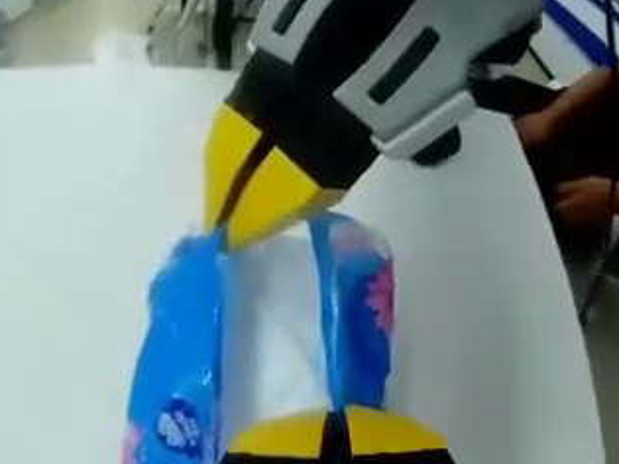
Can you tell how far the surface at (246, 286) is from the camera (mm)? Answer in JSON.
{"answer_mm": 149}
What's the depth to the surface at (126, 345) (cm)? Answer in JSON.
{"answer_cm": 27.6}
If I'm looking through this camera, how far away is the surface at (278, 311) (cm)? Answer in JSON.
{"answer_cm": 14.6}
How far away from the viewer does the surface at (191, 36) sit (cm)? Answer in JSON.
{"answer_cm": 222.5}
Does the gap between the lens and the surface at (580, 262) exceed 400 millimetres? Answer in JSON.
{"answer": true}
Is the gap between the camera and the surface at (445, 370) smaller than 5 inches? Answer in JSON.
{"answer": false}
